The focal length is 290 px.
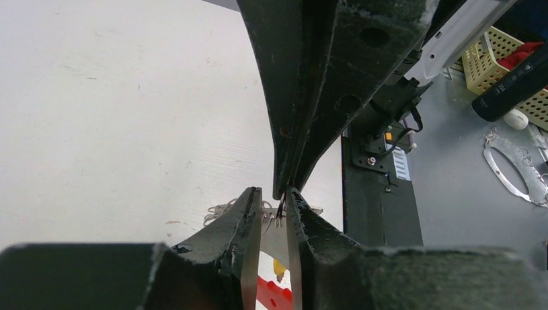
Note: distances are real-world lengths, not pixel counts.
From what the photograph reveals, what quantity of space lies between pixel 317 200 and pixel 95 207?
29.7cm

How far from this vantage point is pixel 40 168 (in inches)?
14.14

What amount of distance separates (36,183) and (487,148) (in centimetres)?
79.9

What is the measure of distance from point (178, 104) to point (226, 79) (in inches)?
4.10

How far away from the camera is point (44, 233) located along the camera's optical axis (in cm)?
32.3

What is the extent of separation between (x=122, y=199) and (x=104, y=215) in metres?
0.027

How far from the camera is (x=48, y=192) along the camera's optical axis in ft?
1.139

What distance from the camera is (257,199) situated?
0.124 meters

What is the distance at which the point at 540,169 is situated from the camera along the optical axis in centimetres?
63.8

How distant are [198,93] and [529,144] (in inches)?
29.73

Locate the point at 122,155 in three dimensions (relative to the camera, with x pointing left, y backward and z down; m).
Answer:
(0.206, -0.397, 0.001)

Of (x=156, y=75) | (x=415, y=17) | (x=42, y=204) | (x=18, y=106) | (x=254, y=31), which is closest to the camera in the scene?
(x=415, y=17)

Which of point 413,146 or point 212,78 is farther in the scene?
point 413,146

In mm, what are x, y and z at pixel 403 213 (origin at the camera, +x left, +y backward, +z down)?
(-210, -469, 95)

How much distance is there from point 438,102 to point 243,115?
18.45 inches

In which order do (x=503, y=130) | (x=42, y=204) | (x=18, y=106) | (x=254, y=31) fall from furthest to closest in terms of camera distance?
(x=503, y=130), (x=18, y=106), (x=42, y=204), (x=254, y=31)

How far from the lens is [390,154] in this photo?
1.736ft

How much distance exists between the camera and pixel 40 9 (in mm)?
496

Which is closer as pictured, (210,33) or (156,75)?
(156,75)

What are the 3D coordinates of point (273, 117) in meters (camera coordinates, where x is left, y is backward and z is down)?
(0.000, -0.126, -0.016)

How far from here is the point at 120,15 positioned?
0.541m

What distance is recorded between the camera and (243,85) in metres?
0.527

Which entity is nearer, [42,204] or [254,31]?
[254,31]
